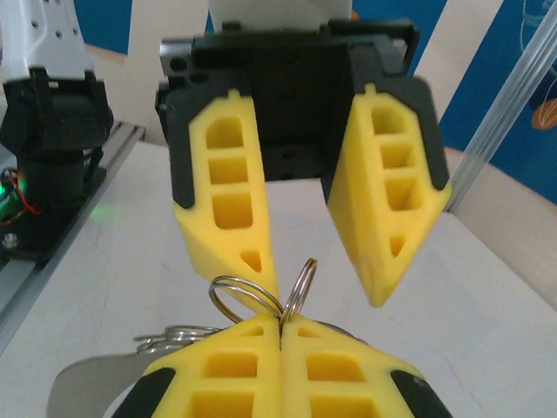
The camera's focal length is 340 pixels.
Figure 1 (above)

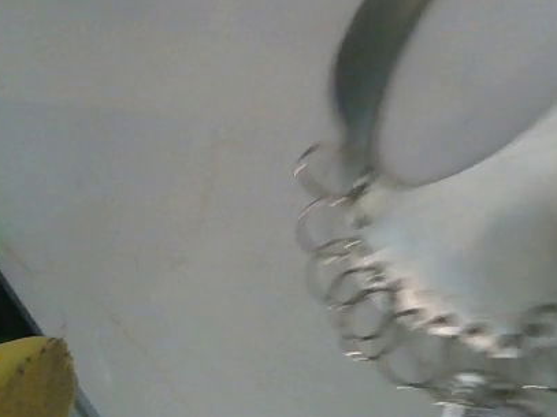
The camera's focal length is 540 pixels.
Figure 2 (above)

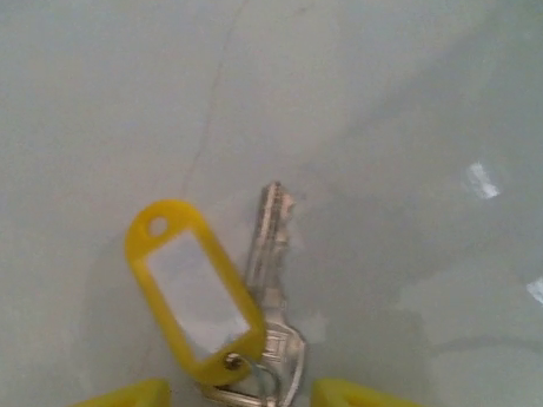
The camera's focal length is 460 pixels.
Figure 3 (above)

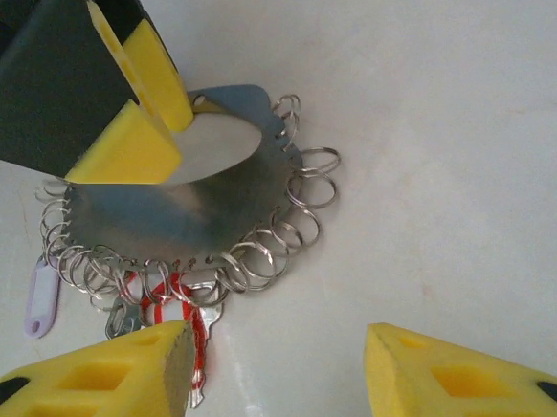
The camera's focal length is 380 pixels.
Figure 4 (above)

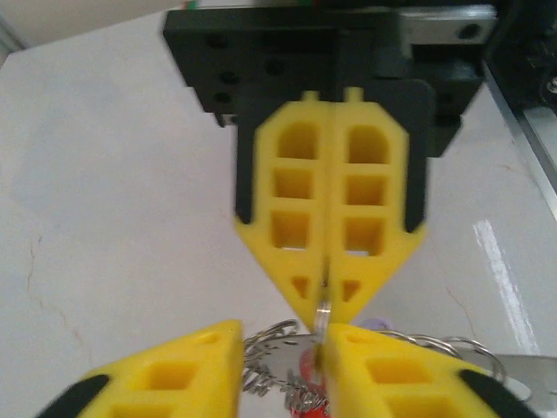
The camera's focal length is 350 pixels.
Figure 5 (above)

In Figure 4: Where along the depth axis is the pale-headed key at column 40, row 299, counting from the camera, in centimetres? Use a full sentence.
In camera coordinates, the pale-headed key at column 40, row 299 has a depth of 22.4 cm.
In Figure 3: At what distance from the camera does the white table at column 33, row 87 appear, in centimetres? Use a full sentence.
The image puts the white table at column 33, row 87 at a depth of 14.0 cm.
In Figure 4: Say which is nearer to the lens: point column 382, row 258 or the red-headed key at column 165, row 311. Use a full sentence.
Between point column 382, row 258 and the red-headed key at column 165, row 311, the one more in the foreground is point column 382, row 258.
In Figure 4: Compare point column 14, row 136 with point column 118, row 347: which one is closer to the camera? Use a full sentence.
From the camera's viewpoint, the closer of point column 14, row 136 and point column 118, row 347 is point column 118, row 347.
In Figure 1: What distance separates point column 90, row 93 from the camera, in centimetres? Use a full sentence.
The camera is separated from point column 90, row 93 by 33.5 cm.
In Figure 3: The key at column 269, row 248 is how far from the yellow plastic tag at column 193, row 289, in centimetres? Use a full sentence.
The straight-line distance between the yellow plastic tag at column 193, row 289 and the key at column 269, row 248 is 2.0 cm.
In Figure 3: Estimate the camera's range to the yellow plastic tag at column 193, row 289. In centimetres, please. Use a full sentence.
From where the picture was taken, the yellow plastic tag at column 193, row 289 is about 10.8 cm away.
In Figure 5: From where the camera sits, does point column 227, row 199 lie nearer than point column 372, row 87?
no
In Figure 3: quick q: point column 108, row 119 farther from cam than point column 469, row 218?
yes
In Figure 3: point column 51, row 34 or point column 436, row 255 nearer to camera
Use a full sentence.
The nearer to the camera, of point column 51, row 34 and point column 436, row 255, is point column 436, row 255.
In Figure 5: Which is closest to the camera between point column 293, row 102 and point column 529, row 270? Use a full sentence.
The nearer to the camera, of point column 293, row 102 and point column 529, row 270, is point column 293, row 102.
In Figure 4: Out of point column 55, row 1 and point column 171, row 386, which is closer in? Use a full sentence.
Between point column 55, row 1 and point column 171, row 386, the one closer to the camera is point column 171, row 386.
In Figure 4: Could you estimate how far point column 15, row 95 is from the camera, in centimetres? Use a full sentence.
The camera is separated from point column 15, row 95 by 10.2 cm.
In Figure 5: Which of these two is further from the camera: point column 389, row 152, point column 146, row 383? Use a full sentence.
Ranking point column 389, row 152 and point column 146, row 383 by depth, the farther comes out as point column 389, row 152.
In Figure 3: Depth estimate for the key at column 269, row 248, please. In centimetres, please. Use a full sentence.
Measured from the camera, the key at column 269, row 248 is 11.1 cm away.
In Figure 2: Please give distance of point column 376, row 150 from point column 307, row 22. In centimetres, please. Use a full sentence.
In the real scene, point column 376, row 150 and point column 307, row 22 are separated by 5.4 cm, point to point.
